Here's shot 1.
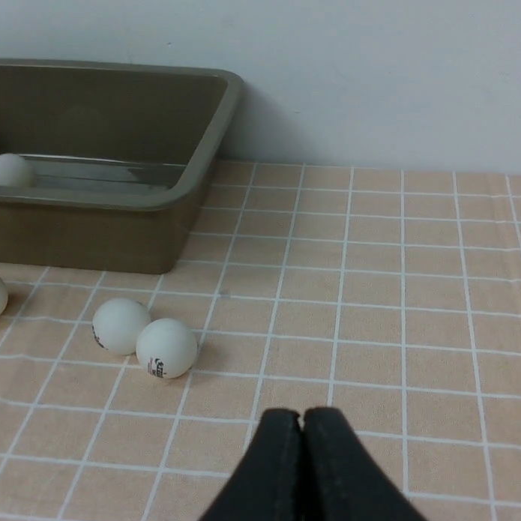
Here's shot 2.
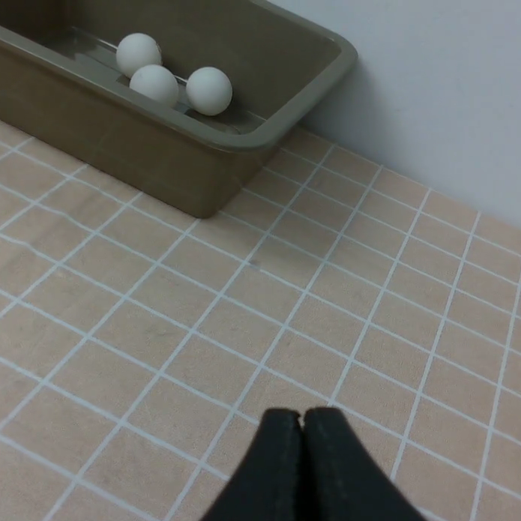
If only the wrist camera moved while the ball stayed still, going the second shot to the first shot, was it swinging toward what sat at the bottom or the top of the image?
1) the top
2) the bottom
1
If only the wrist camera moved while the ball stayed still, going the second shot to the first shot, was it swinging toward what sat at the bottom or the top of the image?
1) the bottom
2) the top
2
